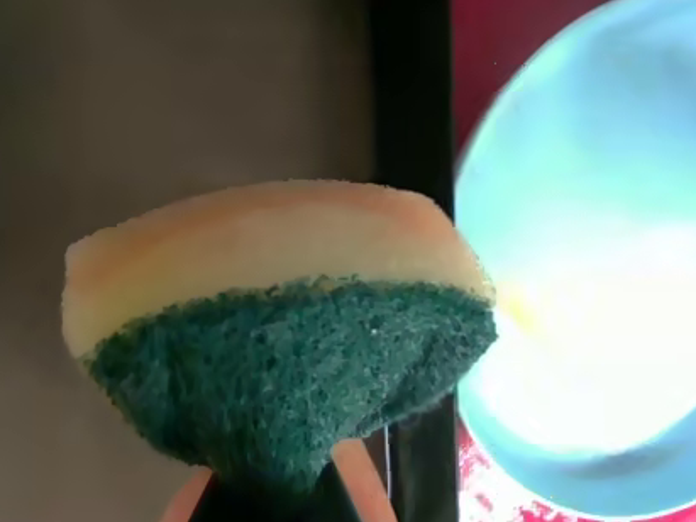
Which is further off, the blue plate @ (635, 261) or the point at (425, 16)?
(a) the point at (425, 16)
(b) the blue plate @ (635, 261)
(b)
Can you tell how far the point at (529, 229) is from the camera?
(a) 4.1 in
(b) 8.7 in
(b)
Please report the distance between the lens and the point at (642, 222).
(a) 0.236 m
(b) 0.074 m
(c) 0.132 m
(a)
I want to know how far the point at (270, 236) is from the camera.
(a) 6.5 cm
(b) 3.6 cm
(a)
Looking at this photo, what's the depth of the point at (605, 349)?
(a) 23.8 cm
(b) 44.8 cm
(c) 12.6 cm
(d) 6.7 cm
(a)
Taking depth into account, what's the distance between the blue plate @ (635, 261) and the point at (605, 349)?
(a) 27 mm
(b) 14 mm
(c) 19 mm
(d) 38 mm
(d)
